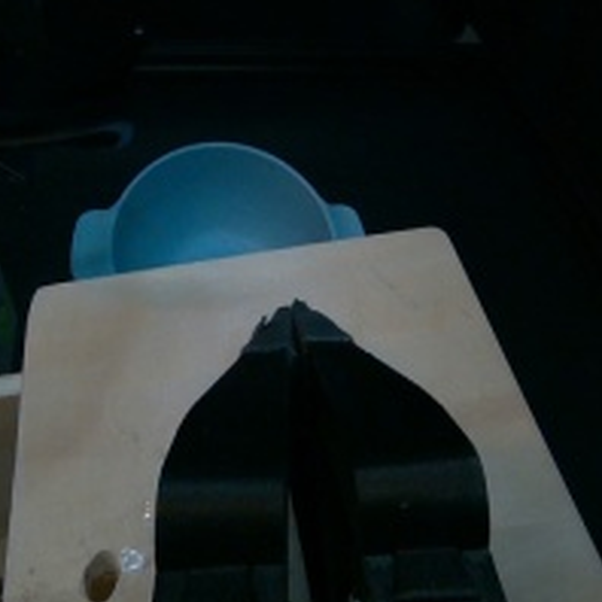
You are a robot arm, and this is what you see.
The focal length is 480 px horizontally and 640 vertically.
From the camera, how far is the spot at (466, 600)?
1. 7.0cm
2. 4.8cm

1.

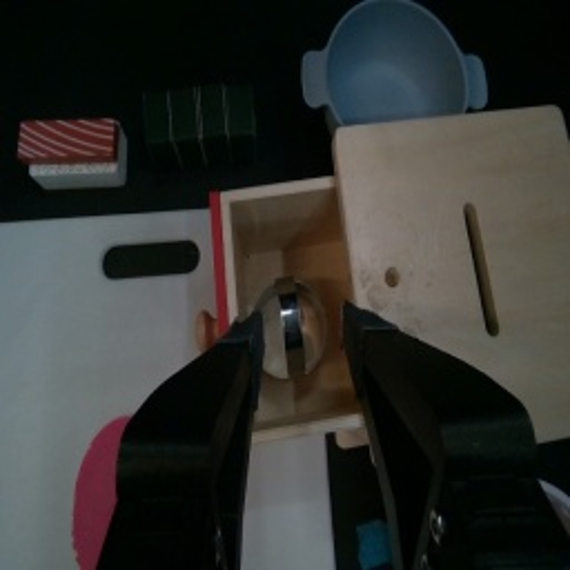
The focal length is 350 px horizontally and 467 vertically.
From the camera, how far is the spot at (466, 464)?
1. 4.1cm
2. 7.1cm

2.

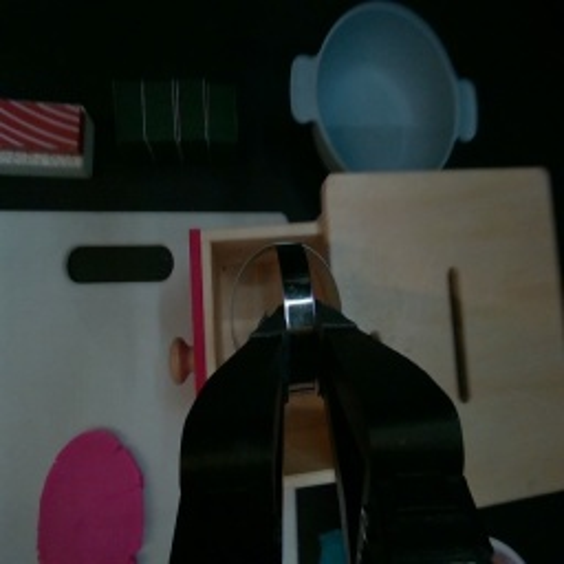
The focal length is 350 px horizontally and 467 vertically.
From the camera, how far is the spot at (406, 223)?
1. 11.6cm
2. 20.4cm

2.

